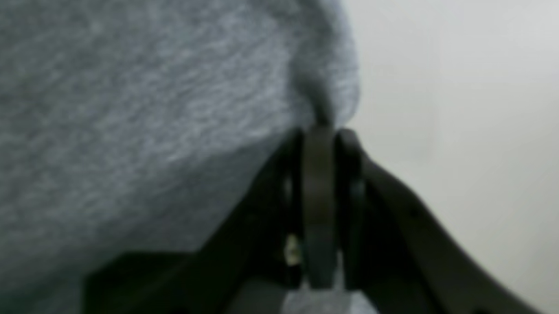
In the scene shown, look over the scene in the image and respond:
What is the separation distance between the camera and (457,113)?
0.107 m

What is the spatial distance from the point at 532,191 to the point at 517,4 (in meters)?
0.058

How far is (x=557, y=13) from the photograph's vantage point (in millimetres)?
102

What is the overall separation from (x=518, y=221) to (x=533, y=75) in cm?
4.7

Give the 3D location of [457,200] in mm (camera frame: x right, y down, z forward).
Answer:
(56, 14, 112)

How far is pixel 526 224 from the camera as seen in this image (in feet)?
0.376

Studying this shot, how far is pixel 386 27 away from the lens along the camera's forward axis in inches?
4.05

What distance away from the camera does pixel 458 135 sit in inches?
4.28

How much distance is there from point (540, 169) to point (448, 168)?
0.105 feet

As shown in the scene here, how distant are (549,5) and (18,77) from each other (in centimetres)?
14.7

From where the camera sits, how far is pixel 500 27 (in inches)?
4.04

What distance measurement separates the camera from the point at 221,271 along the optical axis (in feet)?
0.223

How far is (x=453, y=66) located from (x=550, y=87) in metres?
0.033

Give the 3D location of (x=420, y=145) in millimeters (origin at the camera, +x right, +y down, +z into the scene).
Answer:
(43, -3, 109)

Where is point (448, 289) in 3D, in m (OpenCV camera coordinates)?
(0.027, 0.022, 0.057)

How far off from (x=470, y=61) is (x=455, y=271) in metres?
0.070

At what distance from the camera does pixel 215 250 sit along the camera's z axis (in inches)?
2.88

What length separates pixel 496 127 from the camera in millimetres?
108
